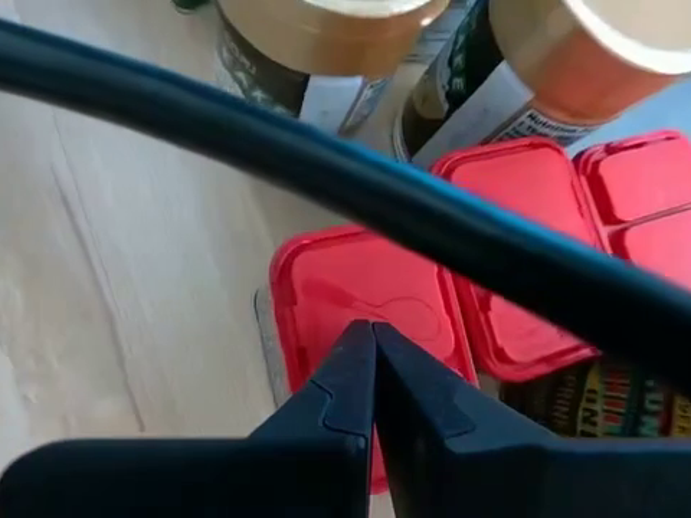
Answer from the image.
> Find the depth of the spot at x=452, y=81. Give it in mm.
It's about 157 mm away.
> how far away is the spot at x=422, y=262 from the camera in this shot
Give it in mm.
The spot at x=422, y=262 sits about 121 mm away.
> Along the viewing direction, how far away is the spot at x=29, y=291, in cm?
Roughly 20.9 cm from the viewpoint.
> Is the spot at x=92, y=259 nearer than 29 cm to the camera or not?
yes
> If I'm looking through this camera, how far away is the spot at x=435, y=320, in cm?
Estimated at 11.9 cm.
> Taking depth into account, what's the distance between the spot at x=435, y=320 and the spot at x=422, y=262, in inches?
About 0.6 in apart.
